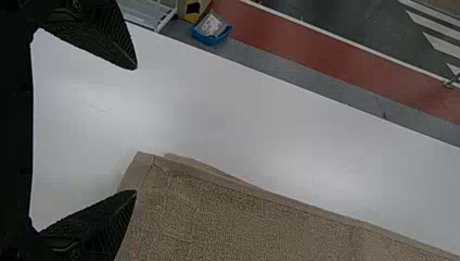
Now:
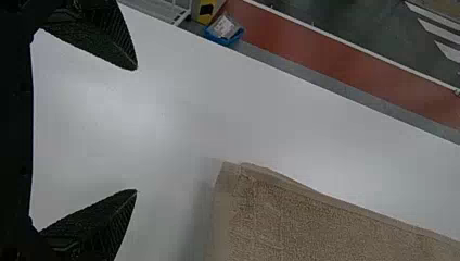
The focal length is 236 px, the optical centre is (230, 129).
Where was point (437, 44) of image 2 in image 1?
[425, 35]
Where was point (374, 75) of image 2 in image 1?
[365, 69]
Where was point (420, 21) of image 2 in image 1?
[408, 13]
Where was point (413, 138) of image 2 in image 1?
[399, 137]
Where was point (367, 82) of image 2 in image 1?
[358, 75]
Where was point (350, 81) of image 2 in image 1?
[341, 75]
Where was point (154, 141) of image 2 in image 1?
[116, 156]
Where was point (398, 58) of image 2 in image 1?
[388, 50]
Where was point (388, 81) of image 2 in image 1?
[379, 74]
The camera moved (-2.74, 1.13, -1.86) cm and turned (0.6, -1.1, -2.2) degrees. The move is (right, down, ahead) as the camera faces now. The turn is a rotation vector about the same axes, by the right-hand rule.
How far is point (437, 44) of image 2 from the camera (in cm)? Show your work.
Same point in image 1: (425, 35)
Lens distortion: small
Without the rotation = (425, 35) rotated by (-0.6, 1.1, 2.2) degrees = (435, 44)
Shift in x = 435 - 437 = -2 px, too small to triangulate
Estimated depth ≈ 368.7 cm
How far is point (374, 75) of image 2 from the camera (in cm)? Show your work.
Same point in image 1: (365, 69)
Lens distortion: small
Without the rotation = (365, 69) rotated by (-0.6, 1.1, 2.2) degrees = (373, 76)
Shift in x = 373 - 374 = -1 px, too small to triangulate
Estimated depth ≈ 233.6 cm
